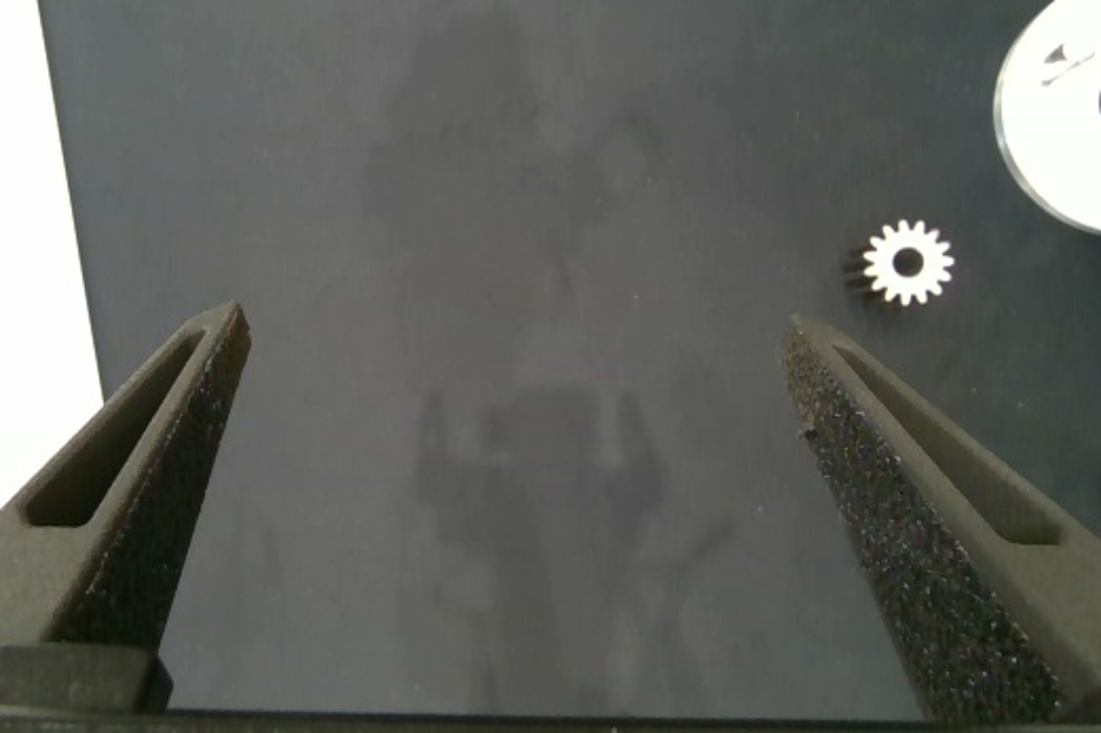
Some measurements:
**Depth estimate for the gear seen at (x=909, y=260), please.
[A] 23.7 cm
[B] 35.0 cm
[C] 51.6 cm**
B

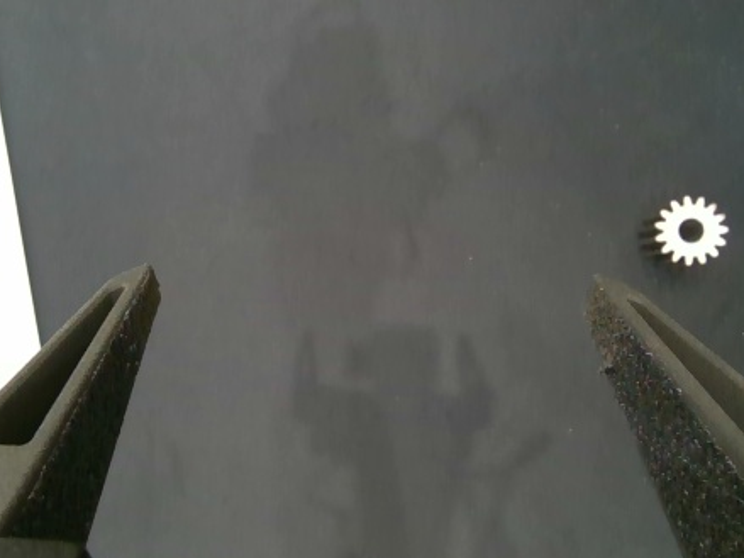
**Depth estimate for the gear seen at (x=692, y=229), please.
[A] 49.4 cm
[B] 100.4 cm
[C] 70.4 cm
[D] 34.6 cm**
D

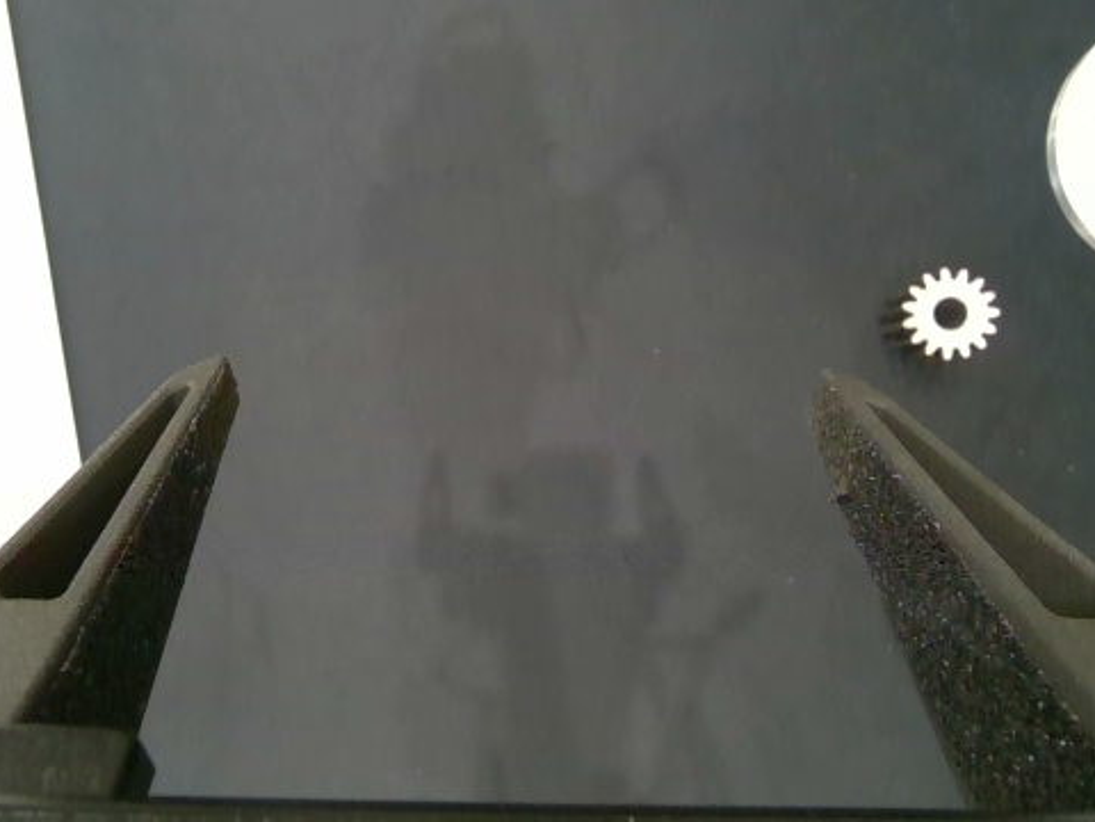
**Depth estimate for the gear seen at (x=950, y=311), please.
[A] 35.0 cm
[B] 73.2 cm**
A

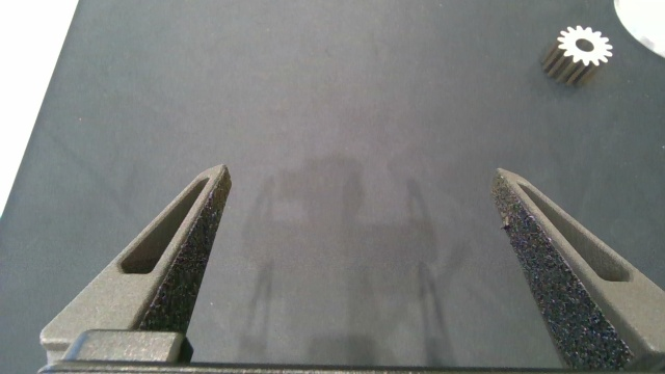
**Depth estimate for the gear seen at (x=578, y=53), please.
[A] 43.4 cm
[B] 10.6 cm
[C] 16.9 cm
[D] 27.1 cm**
D

